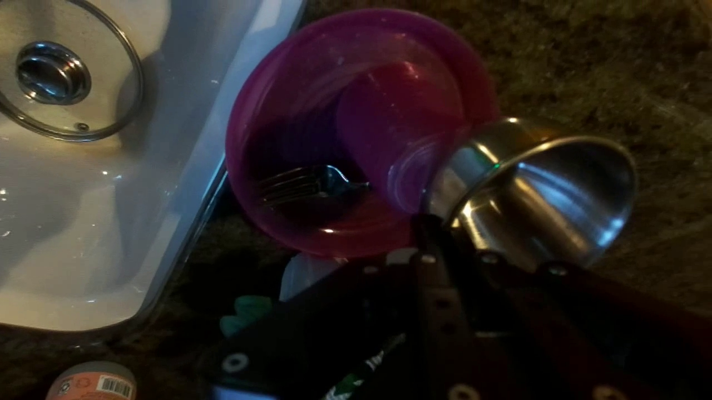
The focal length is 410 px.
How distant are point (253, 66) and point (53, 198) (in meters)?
0.333

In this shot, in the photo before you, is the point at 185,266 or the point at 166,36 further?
the point at 166,36

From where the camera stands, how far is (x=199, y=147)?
1.026ft

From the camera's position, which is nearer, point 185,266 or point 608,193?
point 608,193

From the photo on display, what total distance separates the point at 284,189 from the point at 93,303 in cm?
22.9

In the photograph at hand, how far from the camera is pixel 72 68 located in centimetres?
40.7

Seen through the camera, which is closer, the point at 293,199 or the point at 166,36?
the point at 293,199

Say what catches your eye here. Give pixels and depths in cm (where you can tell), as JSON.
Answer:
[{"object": "purple tapered cup", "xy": [394, 111]}, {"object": "round purple plate", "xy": [245, 139], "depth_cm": 26.0}, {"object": "round clear-glass lid", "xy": [52, 74]}]

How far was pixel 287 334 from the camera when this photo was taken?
93 millimetres

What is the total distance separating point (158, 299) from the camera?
1.142ft

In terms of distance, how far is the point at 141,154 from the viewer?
46.3 centimetres

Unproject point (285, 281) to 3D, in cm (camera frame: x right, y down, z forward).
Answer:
(-6.0, 6.6, 33.8)

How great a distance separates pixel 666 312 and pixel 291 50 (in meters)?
0.207

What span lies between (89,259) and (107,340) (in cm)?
10.1

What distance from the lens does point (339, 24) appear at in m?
0.230

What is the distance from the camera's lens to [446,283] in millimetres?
111

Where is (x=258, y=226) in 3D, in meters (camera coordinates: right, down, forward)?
(-0.078, 0.019, 0.319)

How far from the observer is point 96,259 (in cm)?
41.6
